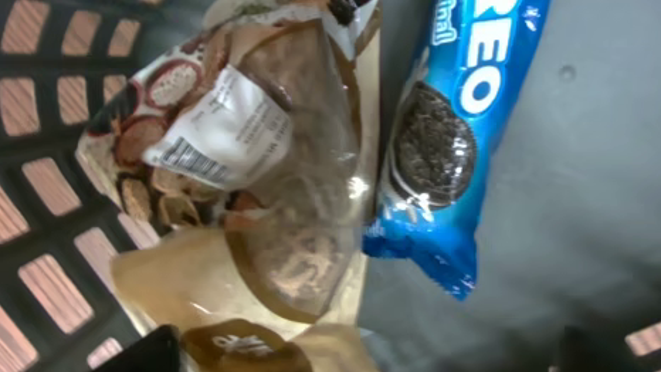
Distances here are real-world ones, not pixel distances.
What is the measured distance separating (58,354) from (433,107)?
0.151 metres

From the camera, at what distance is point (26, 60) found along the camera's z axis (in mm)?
163

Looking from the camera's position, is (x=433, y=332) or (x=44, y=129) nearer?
(x=44, y=129)

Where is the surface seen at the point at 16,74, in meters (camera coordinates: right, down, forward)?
(-0.106, -0.038, 0.163)

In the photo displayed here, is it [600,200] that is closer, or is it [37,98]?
[37,98]

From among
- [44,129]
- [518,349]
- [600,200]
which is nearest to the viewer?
[44,129]

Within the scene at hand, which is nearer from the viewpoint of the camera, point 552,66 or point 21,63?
point 21,63

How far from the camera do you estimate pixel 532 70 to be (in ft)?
0.639

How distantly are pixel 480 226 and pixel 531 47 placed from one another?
0.288ft

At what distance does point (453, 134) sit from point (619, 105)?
83 millimetres

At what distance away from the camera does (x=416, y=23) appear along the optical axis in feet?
0.656

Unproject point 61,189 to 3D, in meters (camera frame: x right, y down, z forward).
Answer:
(-0.100, 0.001, 0.178)

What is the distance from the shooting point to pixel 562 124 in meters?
0.197

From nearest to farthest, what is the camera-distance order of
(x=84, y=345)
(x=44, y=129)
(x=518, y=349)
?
(x=84, y=345) → (x=44, y=129) → (x=518, y=349)

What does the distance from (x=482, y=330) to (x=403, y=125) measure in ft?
0.394

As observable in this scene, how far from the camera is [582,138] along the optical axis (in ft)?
0.644

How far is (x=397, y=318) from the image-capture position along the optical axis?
0.790 feet

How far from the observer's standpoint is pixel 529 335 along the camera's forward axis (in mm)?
223

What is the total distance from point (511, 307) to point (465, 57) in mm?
130

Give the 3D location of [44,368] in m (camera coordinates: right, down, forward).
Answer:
(-0.088, 0.056, 0.147)

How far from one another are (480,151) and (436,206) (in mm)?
27

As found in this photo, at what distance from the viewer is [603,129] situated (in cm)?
19.3

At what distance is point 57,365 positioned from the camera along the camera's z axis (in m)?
0.149
